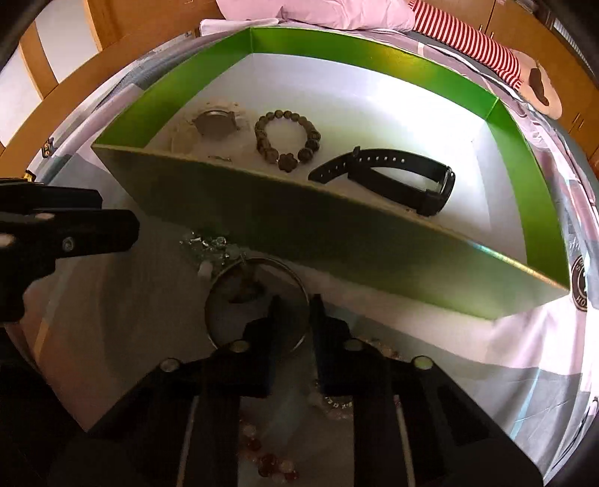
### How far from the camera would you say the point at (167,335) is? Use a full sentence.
The point at (167,335) has a depth from the camera of 0.112 m.

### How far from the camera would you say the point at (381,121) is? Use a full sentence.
The point at (381,121) has a depth from the camera of 0.186 m.

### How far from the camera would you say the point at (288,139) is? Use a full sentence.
The point at (288,139) has a depth from the camera of 0.171 m.

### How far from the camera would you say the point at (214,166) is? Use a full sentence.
The point at (214,166) has a depth from the camera of 0.069 m.

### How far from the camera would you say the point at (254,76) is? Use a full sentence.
The point at (254,76) has a depth from the camera of 0.210 m.

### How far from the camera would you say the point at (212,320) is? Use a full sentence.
The point at (212,320) has a depth from the camera of 0.117 m.

